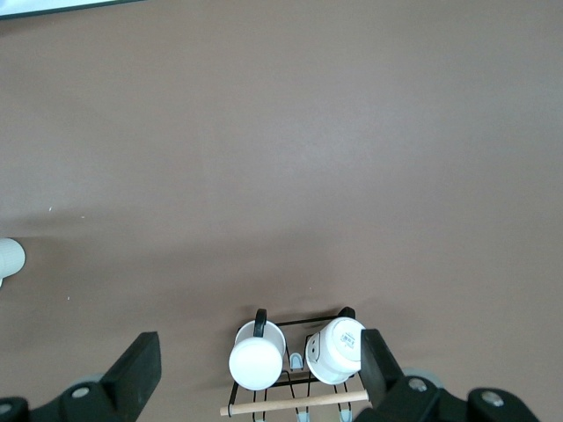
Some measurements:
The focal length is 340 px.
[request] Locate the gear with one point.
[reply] I can't find the gear in this picture.
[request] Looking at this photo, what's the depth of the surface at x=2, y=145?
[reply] About 66.6 centimeters
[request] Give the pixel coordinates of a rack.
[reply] x=295, y=400
